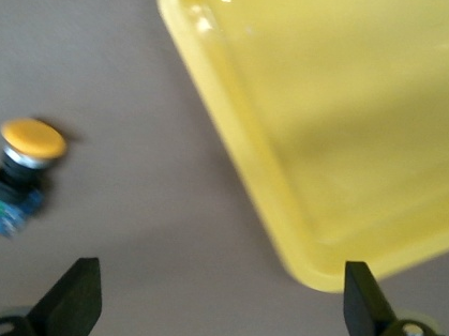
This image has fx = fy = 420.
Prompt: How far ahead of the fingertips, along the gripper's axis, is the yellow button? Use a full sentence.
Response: In the gripper's forward direction, the gap from the tips to the yellow button measures 12.6cm.

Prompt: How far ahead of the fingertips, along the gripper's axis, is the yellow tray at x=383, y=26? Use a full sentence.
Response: In the gripper's forward direction, the gap from the tips to the yellow tray measures 13.8cm.

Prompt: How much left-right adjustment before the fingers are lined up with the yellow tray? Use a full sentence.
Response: Centering the tool tip on the yellow tray calls for a sideways translation of 10.3cm right.

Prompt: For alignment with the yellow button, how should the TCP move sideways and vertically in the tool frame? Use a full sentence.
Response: Before approaching the yellow button, the arm must first move 14.2cm left and 3.2cm up.

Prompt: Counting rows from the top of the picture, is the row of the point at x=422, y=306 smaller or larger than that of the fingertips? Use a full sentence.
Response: The row number is larger for the point at x=422, y=306.

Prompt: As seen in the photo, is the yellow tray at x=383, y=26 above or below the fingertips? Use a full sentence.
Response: In the photo, the yellow tray at x=383, y=26 is above the fingertips.

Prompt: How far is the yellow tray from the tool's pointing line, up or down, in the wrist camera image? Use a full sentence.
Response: In end-effector coordinates, the vertical delta from the gripper's pointing axis to the yellow tray is 10.9cm up.

